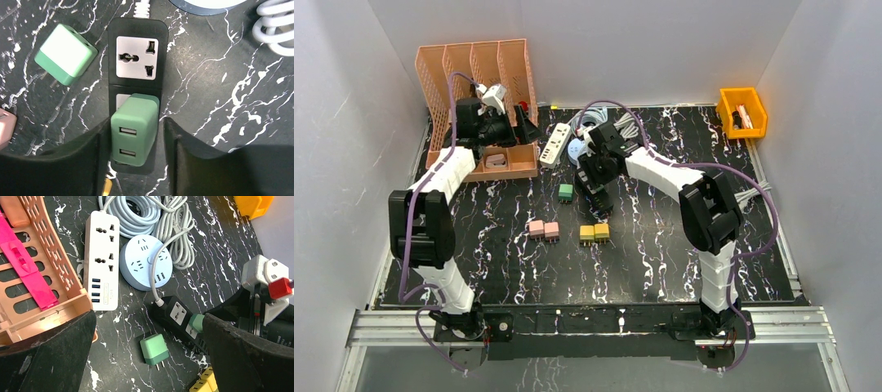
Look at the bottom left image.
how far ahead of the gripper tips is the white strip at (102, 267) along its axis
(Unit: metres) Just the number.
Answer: 0.131
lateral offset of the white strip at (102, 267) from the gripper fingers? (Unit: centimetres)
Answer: left 7.3
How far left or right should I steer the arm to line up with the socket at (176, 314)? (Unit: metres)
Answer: right 0.052
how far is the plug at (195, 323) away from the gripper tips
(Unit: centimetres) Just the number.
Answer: 21.2
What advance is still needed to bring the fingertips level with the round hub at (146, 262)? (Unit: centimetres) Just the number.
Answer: 18.2
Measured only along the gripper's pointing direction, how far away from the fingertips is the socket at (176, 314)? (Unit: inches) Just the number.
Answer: 4.2
